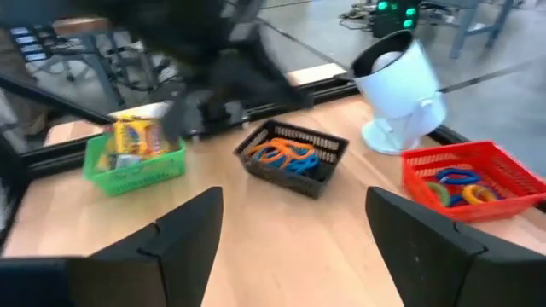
Input: In this picture, how far from the camera is the surface at <497, 40>? [meters] Return JSON.
Output: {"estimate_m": 3.11}
Input: Compute the norm of the vector from the black basket at <293, 162> to the surface at <473, 286>. [meters] Return JSON.
Output: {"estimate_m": 0.37}
Input: Given the surface at <237, 179> and the surface at <493, 101>, return the one closer to the camera. Return JSON.
Output: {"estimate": "surface at <237, 179>"}
Input: What distance is the black basket at <293, 162> from the camera at? [meters] Return JSON.
Output: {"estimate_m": 0.43}
